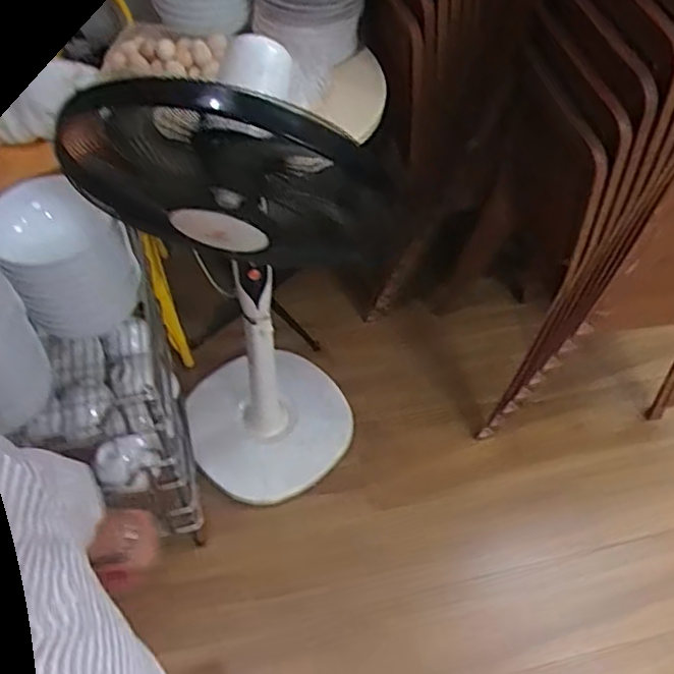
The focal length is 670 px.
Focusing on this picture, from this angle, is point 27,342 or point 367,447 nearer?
point 27,342

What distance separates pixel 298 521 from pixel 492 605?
448mm

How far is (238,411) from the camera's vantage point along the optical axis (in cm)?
161.0

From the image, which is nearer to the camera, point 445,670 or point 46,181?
point 46,181

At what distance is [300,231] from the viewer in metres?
1.039

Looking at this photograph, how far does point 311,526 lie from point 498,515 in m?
0.427

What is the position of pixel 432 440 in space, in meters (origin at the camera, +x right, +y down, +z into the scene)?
(0.232, 0.252, 1.637)

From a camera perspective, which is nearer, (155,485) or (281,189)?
(281,189)

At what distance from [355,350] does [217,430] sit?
40.8 centimetres

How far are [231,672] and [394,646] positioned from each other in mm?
322

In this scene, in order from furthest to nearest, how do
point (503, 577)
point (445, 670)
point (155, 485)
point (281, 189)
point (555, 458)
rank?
point (555, 458) > point (503, 577) > point (445, 670) > point (155, 485) > point (281, 189)

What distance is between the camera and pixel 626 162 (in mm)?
1068

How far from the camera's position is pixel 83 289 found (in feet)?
3.246

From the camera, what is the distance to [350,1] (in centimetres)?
129.5

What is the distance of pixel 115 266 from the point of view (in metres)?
1.006

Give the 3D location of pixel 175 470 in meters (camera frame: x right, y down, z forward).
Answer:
(-0.283, 0.235, 1.176)

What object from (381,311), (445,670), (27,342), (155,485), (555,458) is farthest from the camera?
(381,311)

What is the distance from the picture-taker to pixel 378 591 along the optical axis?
4.575ft

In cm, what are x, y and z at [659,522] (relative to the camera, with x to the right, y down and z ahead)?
(72.8, 42.0, 151.6)

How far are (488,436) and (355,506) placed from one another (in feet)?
1.217

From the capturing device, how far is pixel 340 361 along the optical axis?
5.676 feet

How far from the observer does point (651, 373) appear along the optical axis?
5.746ft

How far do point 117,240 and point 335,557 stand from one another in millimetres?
817
